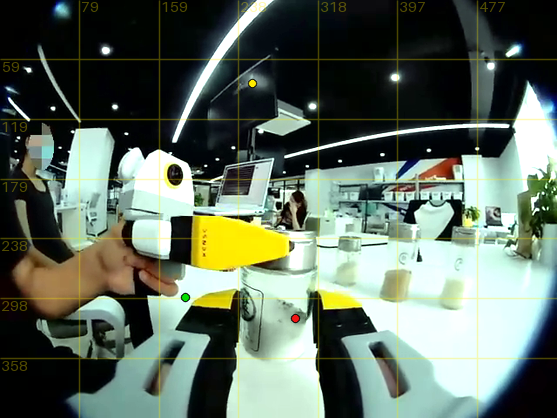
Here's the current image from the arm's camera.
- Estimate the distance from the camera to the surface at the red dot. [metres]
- The depth is 0.089 m.
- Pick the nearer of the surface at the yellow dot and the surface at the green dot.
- The surface at the green dot is closest.
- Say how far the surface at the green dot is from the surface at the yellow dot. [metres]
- Estimated: 0.857 m.
